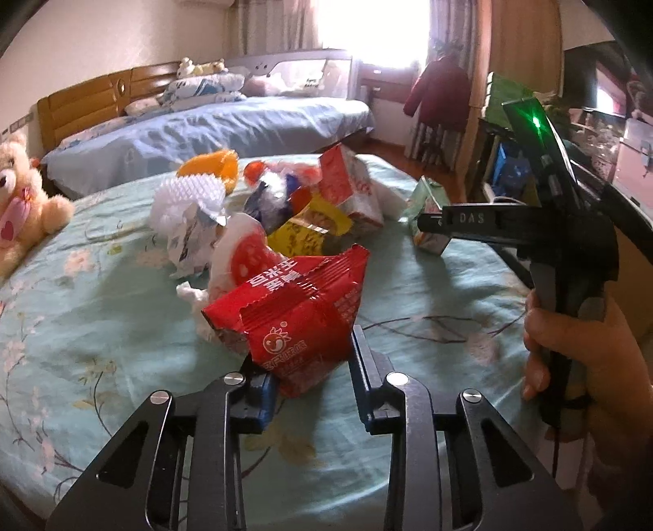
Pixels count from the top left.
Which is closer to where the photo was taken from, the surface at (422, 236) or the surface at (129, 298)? The nearer one is the surface at (129, 298).
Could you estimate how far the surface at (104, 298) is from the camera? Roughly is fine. Around 7 inches.
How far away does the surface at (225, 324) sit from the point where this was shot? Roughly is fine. About 4 inches.
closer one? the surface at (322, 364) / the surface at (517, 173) Pretty sure it's the surface at (322, 364).
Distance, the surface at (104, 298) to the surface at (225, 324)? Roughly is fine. Close to 7 inches.
